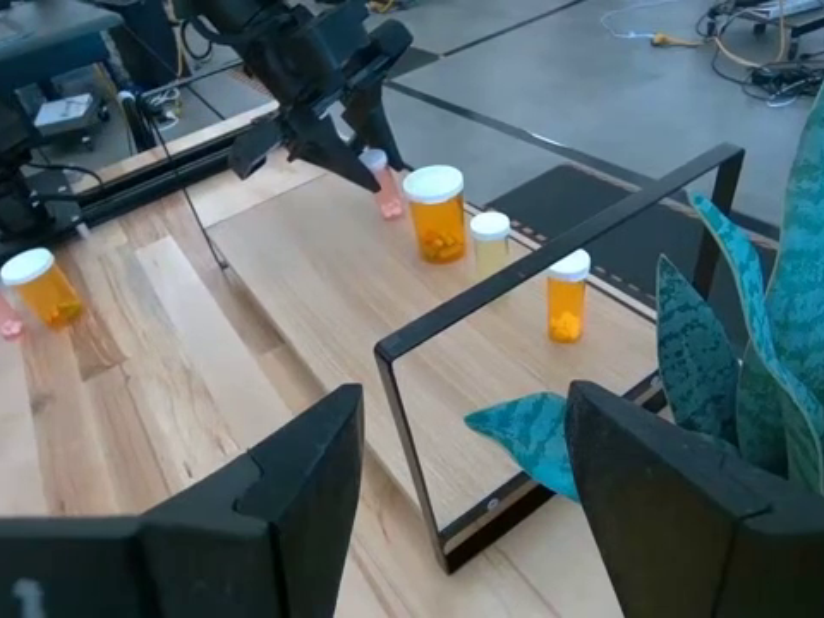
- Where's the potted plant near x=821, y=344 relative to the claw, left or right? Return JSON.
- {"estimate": "right"}
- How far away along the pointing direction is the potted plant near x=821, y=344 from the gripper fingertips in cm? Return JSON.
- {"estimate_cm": 9.0}
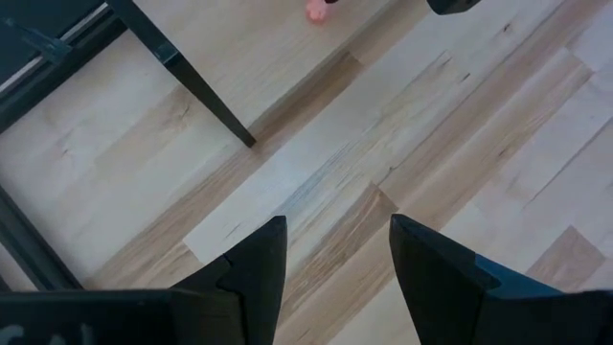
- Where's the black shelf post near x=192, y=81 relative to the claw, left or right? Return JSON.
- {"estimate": "left"}
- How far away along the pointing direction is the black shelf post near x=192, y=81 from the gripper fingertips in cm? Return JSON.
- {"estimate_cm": 9.8}
